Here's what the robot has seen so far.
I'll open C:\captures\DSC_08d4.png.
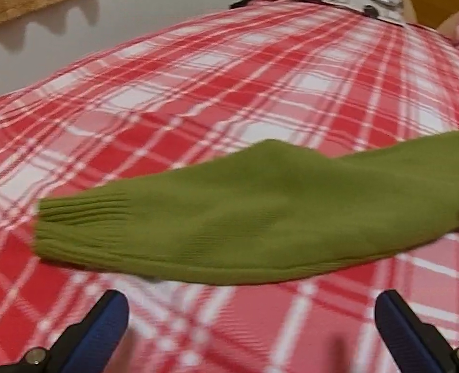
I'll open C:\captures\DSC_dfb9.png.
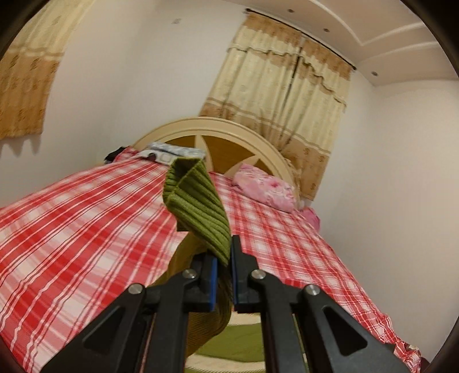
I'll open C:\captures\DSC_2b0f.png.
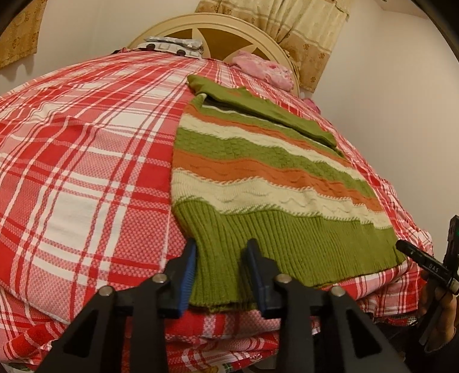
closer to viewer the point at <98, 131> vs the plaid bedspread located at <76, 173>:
plaid bedspread located at <76, 173>
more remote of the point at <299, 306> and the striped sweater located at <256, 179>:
striped sweater located at <256, 179>
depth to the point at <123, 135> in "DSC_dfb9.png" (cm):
165.8
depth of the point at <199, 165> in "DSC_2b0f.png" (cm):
17.4
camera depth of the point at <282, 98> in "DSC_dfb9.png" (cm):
157.8
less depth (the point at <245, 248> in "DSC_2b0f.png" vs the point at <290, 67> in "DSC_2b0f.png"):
point at <245, 248> in "DSC_2b0f.png"
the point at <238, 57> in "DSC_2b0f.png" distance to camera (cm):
135.6
